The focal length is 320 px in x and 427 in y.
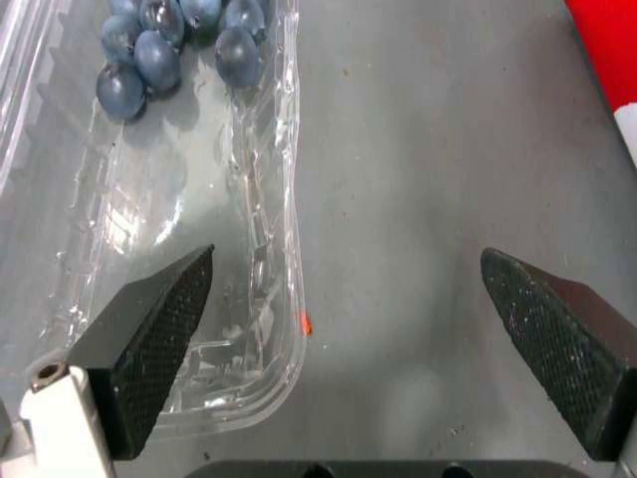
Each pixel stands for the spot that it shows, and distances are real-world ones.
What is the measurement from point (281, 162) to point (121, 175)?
0.074 meters

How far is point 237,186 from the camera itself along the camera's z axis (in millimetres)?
148

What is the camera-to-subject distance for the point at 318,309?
133mm

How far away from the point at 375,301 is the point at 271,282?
0.143 ft

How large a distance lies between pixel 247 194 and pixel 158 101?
6.1cm

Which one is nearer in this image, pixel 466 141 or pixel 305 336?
pixel 305 336

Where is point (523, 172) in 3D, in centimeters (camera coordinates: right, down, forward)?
(10.1, -2.5, 15.9)

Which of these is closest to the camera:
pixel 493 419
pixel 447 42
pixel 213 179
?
pixel 493 419

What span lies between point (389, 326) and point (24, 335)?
0.144 meters

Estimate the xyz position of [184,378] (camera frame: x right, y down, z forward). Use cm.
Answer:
(-5.2, 3.9, 12.2)

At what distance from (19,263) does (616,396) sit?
19.9 cm

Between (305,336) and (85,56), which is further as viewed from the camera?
(85,56)

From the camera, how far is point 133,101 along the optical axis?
0.147m

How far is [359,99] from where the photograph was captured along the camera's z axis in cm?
16.9

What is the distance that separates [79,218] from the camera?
0.140 metres

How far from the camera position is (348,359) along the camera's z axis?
127 mm

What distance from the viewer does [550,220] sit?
151 mm

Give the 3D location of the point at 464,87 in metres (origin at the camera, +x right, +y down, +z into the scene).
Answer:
(0.078, -0.062, 0.175)

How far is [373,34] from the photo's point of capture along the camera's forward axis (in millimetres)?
185

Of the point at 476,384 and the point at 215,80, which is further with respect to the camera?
the point at 215,80

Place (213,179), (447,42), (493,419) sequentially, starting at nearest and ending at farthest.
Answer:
1. (493,419)
2. (213,179)
3. (447,42)

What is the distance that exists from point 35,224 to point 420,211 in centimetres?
17.0

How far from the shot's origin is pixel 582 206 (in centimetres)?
15.4
